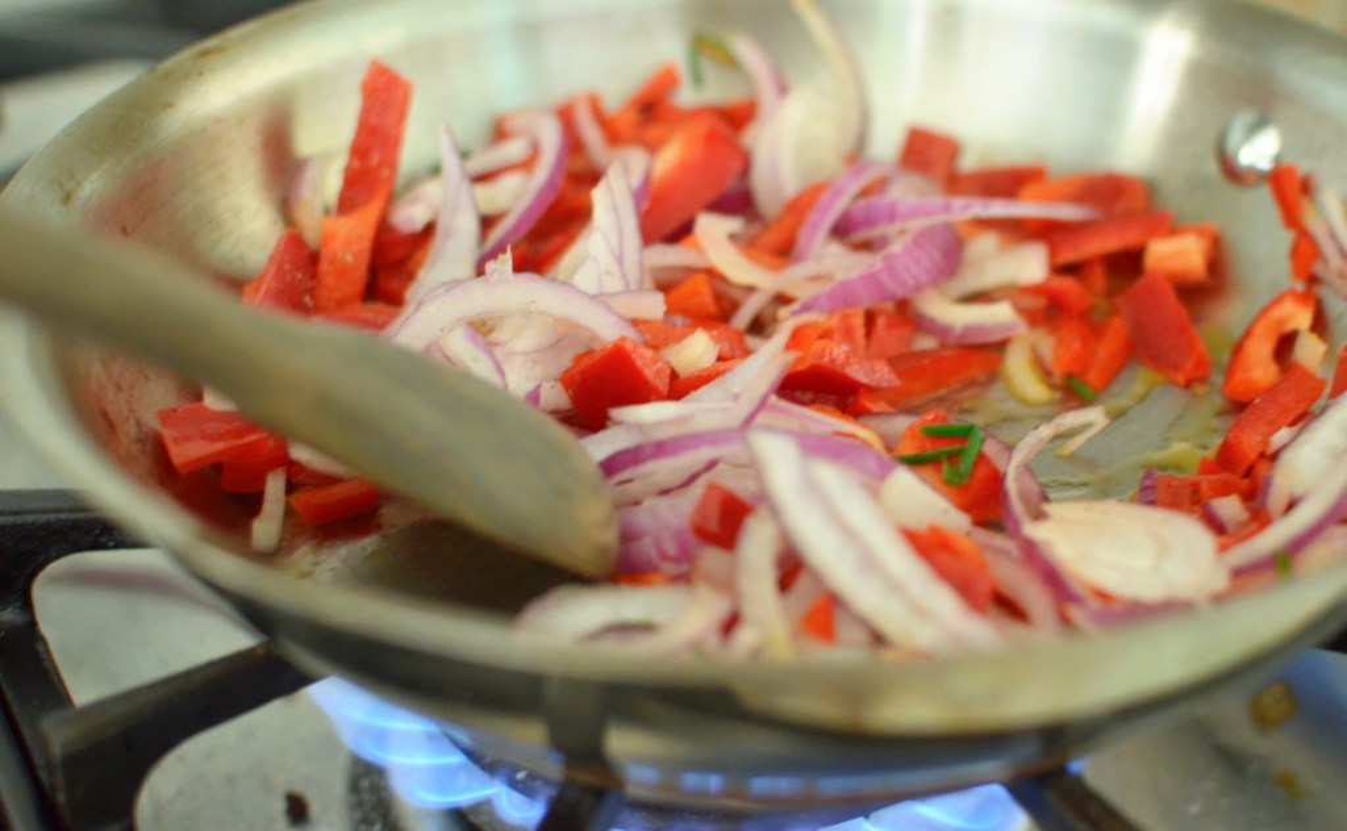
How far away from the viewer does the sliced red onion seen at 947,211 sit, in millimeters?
Close to 406 mm.
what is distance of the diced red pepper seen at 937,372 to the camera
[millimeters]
I'd say 394 mm.
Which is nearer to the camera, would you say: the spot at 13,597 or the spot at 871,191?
The spot at 13,597 sits closer.
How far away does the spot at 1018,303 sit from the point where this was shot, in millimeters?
414 mm or so.
